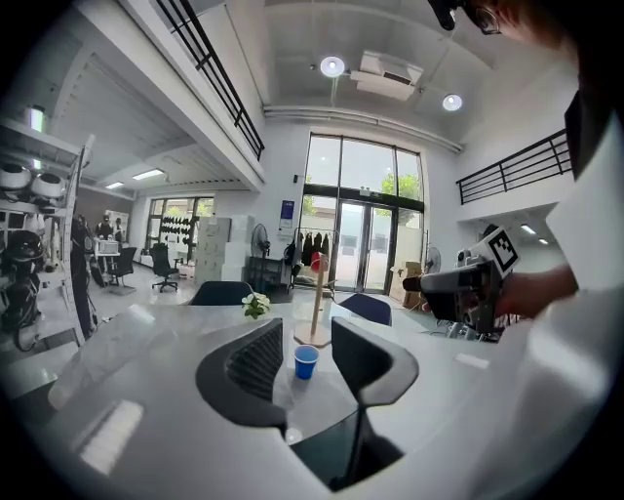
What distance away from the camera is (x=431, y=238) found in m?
3.317

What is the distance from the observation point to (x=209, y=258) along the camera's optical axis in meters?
3.100

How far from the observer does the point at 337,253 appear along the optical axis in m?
3.739

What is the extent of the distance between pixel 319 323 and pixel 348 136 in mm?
4968

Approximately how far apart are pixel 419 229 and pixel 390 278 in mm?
1725

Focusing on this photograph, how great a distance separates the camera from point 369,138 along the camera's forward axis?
3.671m

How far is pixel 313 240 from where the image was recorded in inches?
131.37

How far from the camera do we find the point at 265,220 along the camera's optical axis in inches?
138.29

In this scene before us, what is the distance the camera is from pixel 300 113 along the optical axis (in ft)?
10.554

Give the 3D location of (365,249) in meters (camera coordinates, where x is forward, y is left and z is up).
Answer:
(3.733, -1.531, -0.072)

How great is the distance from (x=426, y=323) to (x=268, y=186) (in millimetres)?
4532

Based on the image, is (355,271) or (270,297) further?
(355,271)

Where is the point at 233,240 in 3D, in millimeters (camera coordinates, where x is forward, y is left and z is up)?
(3208, 1707, 140)

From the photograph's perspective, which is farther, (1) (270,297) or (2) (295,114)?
(2) (295,114)

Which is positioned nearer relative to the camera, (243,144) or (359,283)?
(243,144)

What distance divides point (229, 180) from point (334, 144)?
3154mm

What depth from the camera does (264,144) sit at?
3.570m
